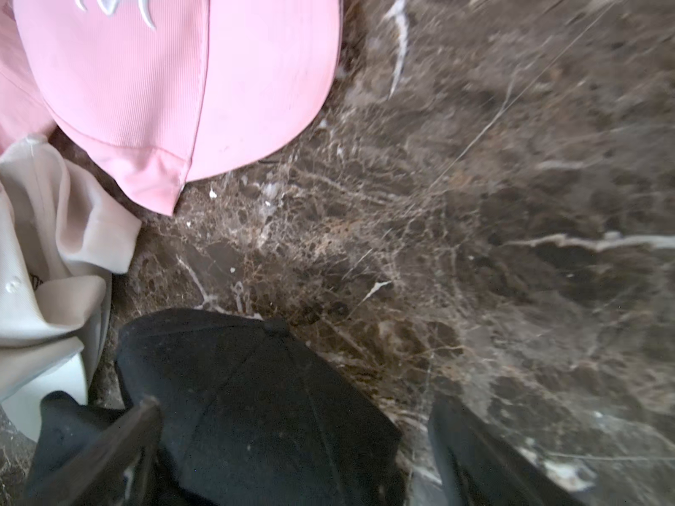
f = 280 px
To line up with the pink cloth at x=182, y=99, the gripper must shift left.
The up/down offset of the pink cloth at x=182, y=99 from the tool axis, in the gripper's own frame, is 8.8 centimeters up.
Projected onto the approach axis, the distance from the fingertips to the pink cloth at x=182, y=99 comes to 13.7 centimeters.
